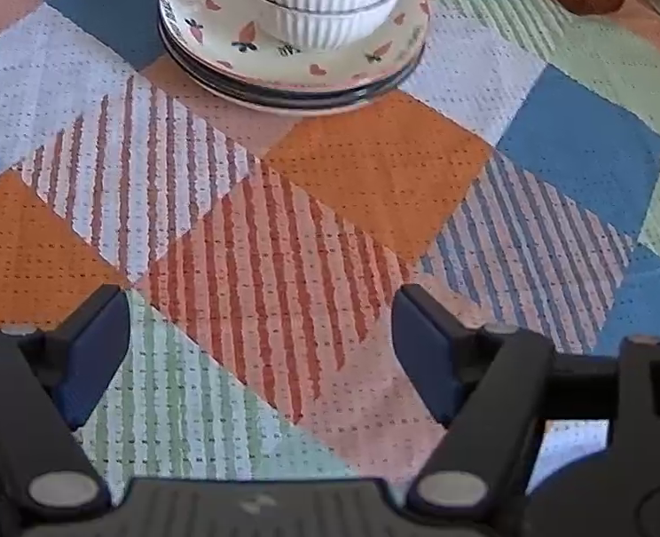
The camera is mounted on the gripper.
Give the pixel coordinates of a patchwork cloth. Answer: column 335, row 164
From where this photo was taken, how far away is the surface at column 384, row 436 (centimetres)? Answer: 34.6 cm
